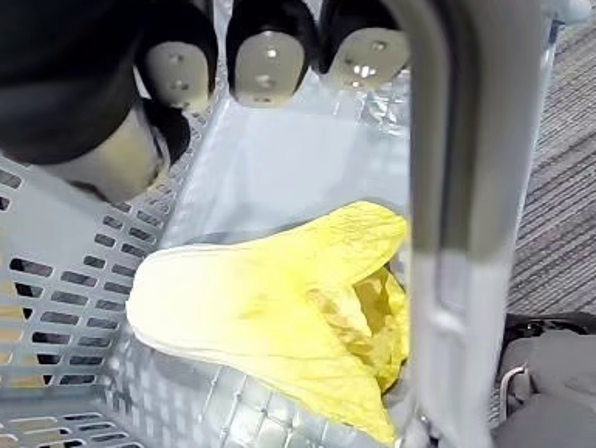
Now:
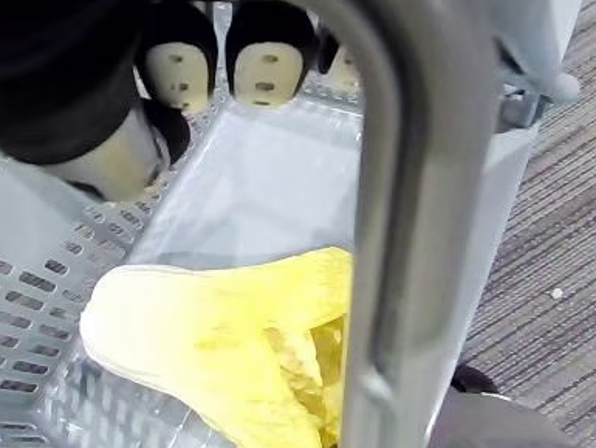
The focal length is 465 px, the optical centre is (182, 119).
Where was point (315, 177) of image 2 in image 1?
hidden
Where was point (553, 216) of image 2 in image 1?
out of view
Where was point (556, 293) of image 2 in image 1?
out of view
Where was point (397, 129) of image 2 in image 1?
on the gripper
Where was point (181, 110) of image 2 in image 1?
on the gripper
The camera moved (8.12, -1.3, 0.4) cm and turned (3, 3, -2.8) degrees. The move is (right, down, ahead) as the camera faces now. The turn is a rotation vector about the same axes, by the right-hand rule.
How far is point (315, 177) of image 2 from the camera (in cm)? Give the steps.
Same point in image 1: hidden, so can't triangulate
Estimated depth ≈ 34.2 cm
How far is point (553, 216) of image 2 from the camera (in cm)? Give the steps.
Same point in image 1: out of view, so can't triangulate
Estimated depth ≈ 49.6 cm
